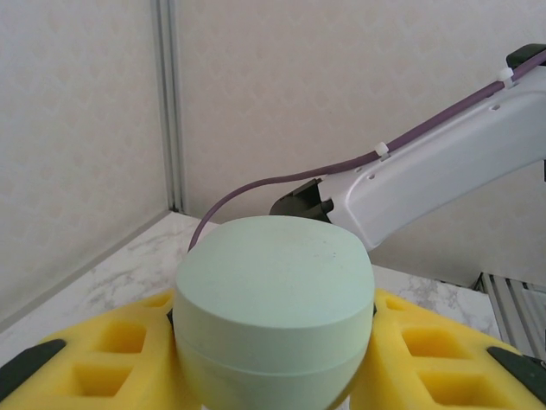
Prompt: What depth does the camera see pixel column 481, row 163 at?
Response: 24.2 cm

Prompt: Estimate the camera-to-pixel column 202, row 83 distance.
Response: 74.9 cm

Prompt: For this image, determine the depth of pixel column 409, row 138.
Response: 25.6 cm

